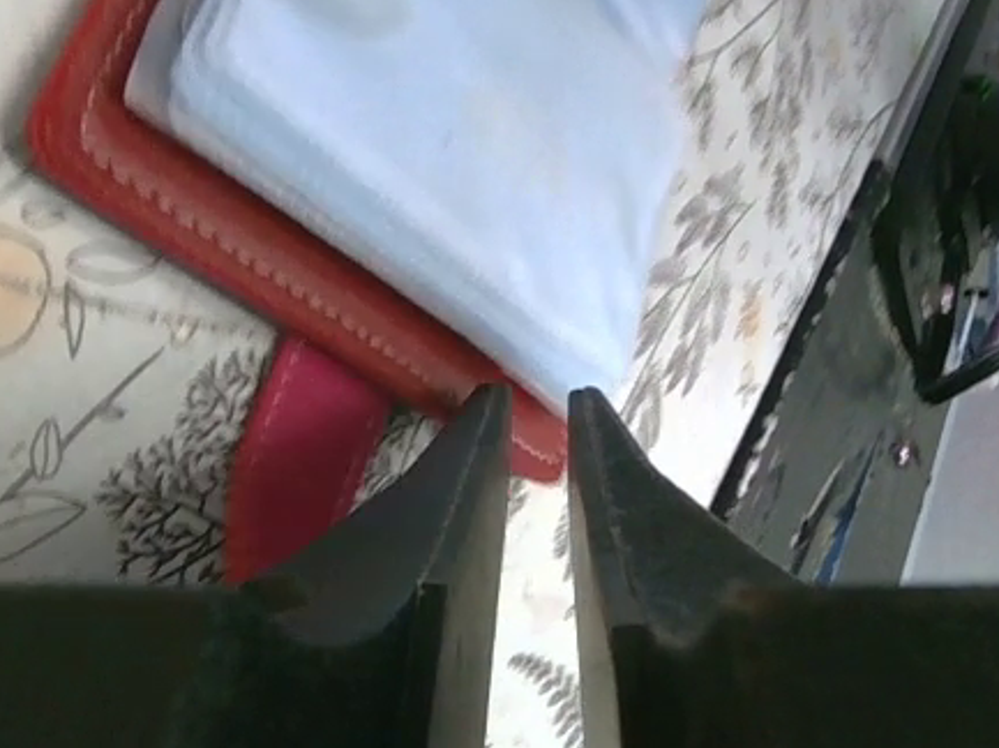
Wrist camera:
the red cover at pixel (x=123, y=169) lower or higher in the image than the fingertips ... higher
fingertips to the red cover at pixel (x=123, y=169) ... 3 inches
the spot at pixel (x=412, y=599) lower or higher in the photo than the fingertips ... lower
